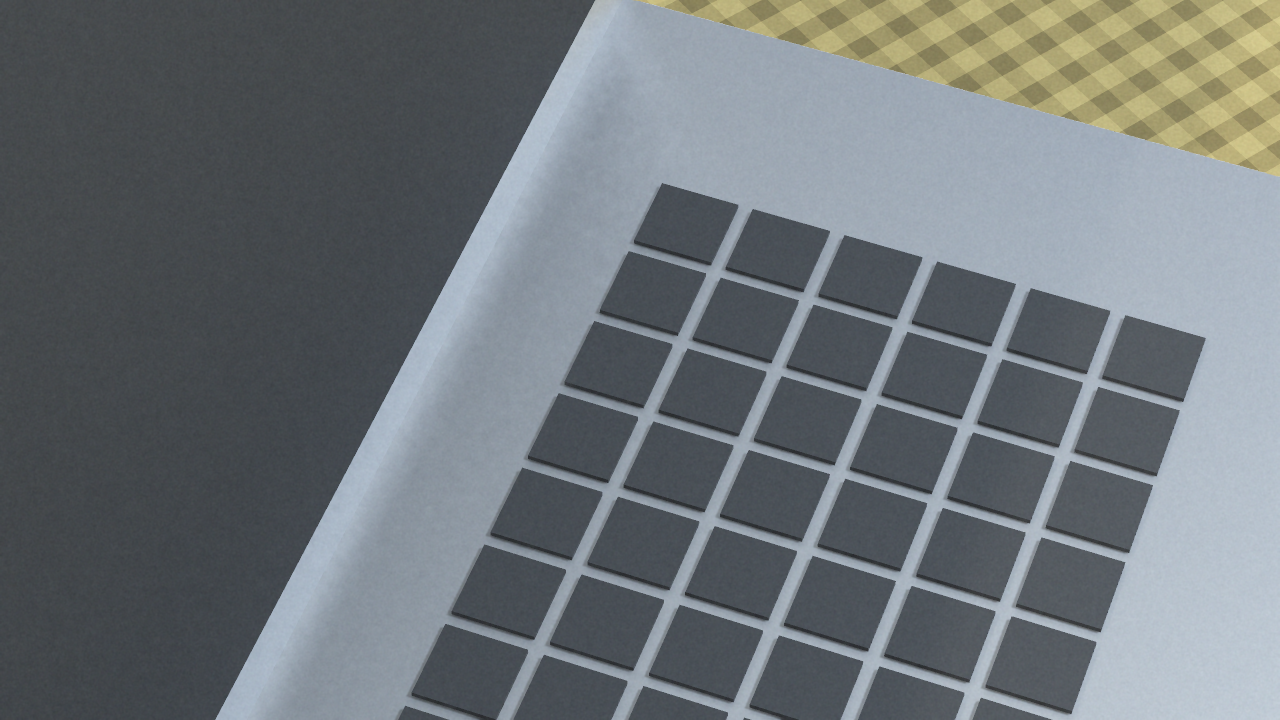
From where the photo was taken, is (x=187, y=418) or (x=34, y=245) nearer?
(x=34, y=245)

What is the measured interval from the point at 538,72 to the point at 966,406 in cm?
11.0

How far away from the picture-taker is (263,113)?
672mm

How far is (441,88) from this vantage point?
0.73 m

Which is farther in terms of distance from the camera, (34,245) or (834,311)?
(834,311)

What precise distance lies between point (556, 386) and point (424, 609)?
5.7 cm

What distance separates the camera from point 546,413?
729 millimetres

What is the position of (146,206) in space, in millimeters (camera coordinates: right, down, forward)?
(-82, -25, 641)

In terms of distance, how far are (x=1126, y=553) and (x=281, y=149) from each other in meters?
0.17

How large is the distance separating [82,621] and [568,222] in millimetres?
163

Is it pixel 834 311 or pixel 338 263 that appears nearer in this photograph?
pixel 338 263

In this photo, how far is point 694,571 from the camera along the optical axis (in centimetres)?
70.5

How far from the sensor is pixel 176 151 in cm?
64.8

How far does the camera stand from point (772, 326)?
29.21 inches

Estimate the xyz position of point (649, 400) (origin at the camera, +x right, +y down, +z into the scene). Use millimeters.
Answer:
(2, 8, 731)

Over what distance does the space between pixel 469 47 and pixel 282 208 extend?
0.241 feet

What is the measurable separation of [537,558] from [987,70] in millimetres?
164

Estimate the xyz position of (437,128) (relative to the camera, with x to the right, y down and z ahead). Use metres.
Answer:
(-0.038, -0.044, 0.729)

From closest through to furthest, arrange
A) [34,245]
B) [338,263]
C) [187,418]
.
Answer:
[34,245]
[187,418]
[338,263]

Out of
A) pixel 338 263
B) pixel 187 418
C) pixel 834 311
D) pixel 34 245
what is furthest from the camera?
pixel 834 311

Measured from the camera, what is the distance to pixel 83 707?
0.64m

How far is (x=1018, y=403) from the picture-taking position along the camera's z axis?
0.73 meters

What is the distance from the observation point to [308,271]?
69.0cm
